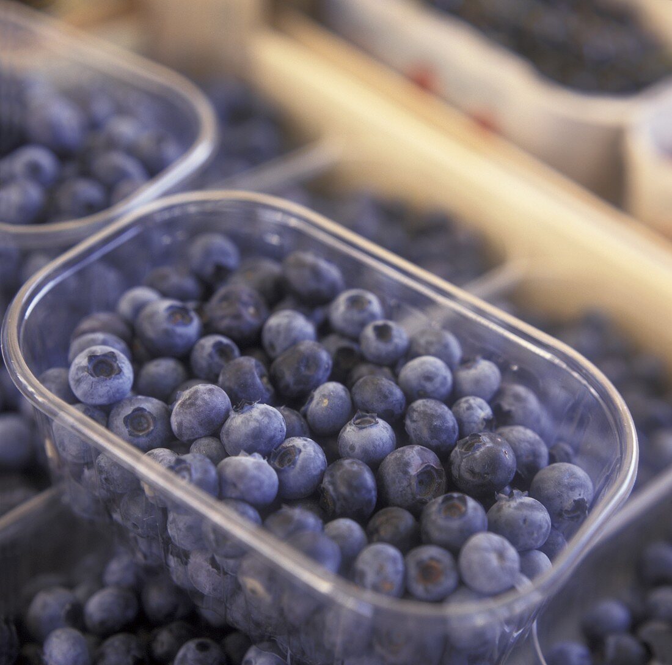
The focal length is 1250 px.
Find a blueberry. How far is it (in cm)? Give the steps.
Pixel: (410, 478)
Endpoints: (378, 490), (441, 466)
Size in the image = sqrt((441 - 378)^2 + (490 - 466)^2) = 67 px
Actual size ≈ 1.6 cm
Distance = focal length * actual size / size in the image = 1250 * 1.6 / 67 = 29.9 cm
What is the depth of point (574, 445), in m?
0.329
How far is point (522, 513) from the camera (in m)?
0.286
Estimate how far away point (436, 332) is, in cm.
33.8
